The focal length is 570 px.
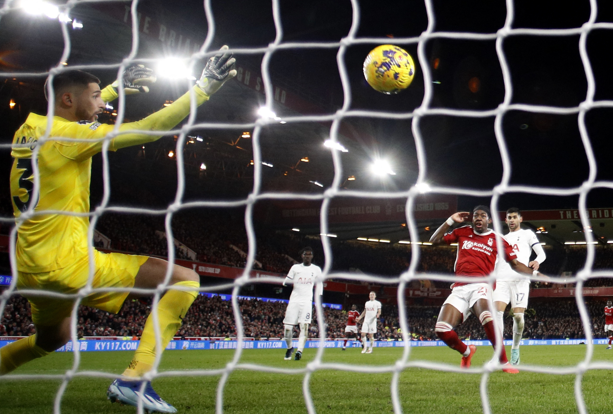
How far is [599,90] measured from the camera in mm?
29388

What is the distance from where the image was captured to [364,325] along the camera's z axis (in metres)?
16.3

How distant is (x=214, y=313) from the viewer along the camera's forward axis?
25.4 m

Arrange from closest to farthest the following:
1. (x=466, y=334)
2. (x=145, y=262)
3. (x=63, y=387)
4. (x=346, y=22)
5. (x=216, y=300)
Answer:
1. (x=63, y=387)
2. (x=145, y=262)
3. (x=346, y=22)
4. (x=216, y=300)
5. (x=466, y=334)

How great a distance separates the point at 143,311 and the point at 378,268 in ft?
69.7

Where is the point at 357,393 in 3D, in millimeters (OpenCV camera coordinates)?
(418, 1539, 4691)

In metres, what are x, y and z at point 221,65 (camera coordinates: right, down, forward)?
(-0.44, -0.73, 2.91)

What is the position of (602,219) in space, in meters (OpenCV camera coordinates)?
(16.69, 0.72, 32.39)

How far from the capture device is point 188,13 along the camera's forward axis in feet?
62.6

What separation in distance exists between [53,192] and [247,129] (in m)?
1.51

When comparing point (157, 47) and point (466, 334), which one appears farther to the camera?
point (466, 334)

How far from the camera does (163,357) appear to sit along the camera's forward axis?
1199 cm

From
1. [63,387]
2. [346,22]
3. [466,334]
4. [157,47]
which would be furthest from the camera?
[466,334]

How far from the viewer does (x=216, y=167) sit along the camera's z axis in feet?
100

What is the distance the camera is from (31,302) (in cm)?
318

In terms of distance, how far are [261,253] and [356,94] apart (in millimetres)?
11872

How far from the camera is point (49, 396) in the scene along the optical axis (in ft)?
14.6

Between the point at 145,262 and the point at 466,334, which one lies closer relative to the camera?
the point at 145,262

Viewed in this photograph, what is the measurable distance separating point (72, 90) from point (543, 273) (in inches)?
1527

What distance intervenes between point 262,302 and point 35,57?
641 inches

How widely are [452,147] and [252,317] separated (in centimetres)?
1802

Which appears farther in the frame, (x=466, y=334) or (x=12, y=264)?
(x=466, y=334)

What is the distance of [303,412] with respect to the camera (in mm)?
3804
